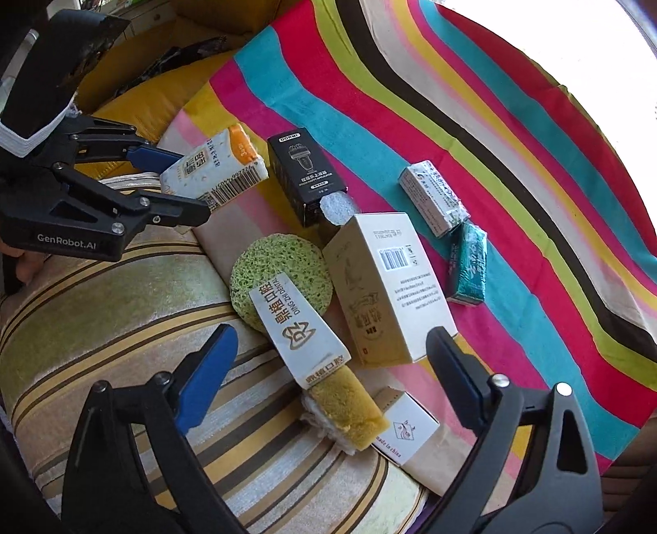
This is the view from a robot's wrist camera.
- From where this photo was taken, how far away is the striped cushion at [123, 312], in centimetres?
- Close to 11.3 centimetres.
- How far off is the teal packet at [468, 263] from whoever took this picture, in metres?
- Roughly 0.191 metres.
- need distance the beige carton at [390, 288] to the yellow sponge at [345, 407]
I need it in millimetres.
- About 69 millimetres, straight-line.
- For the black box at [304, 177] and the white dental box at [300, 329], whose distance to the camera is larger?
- The black box is more distant.
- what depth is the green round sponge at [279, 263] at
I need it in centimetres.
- 18.7 centimetres.
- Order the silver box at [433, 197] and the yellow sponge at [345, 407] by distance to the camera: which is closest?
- Closer: the yellow sponge
